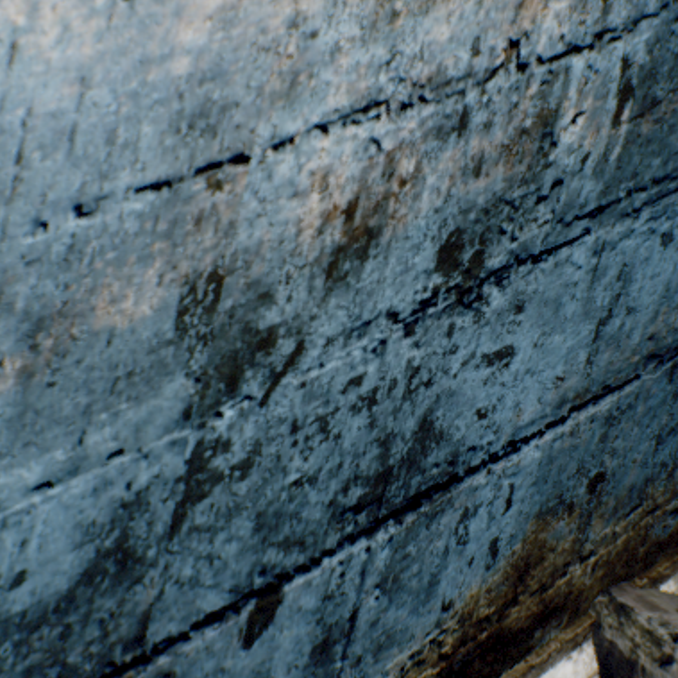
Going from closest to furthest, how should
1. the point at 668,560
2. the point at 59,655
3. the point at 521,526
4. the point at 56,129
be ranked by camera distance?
the point at 56,129 < the point at 59,655 < the point at 521,526 < the point at 668,560

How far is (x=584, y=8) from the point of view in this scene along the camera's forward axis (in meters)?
0.81

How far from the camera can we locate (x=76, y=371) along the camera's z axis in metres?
0.70

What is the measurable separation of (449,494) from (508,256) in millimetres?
370

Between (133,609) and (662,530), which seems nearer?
(133,609)

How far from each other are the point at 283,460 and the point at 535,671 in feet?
1.90

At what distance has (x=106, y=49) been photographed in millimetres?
660

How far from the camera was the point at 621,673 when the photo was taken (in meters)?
0.88

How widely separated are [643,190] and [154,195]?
0.74 metres

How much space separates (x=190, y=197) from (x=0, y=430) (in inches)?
13.1

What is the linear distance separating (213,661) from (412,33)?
87 cm

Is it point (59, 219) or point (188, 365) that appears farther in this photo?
point (188, 365)

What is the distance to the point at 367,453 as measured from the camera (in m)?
0.81

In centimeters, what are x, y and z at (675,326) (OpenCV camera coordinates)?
(59, -2, 94)

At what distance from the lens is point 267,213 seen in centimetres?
73

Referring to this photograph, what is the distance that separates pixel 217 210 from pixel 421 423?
40cm

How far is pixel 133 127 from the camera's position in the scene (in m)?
0.68

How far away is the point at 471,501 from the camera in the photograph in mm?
868

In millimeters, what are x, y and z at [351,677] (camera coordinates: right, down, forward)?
(23, 497, 848)

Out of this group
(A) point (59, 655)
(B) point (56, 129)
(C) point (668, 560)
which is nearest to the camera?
(B) point (56, 129)

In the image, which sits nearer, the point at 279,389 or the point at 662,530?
the point at 279,389

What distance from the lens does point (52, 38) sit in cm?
65

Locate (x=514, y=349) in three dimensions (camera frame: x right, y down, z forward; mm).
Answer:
(273, 17, 855)
